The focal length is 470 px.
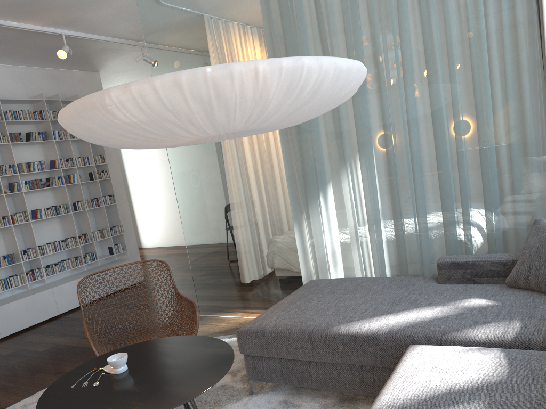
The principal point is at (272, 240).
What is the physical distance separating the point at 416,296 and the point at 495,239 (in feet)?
2.49

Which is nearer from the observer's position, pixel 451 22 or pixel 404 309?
pixel 404 309

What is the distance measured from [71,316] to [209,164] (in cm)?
251

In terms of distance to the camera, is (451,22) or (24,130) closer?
(451,22)

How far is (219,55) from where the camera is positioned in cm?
361

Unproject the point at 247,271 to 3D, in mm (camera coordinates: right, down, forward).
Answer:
(-212, 264, 3955)

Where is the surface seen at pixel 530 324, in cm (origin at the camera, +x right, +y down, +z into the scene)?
(109, 36, 200)

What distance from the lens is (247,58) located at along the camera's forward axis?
3.50m

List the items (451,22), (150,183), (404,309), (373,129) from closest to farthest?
(404,309) < (451,22) < (373,129) < (150,183)

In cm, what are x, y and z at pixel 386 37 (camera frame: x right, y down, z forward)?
(71, -127, 296)

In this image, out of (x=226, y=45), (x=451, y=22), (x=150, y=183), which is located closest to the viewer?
(x=451, y=22)

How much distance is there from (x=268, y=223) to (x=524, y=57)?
202cm

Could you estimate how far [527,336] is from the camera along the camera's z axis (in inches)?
75.6

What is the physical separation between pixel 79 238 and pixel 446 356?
4.85m

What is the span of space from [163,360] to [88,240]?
156 inches

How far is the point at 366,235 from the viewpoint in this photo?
3.34m

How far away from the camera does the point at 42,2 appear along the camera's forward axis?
3.69 meters

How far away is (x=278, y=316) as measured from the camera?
8.71ft

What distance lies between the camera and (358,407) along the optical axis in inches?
93.3

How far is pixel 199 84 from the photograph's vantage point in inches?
64.1

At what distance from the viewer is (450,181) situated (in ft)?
9.72

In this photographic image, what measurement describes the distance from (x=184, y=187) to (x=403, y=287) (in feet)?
7.12

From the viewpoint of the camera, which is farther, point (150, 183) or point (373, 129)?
point (150, 183)
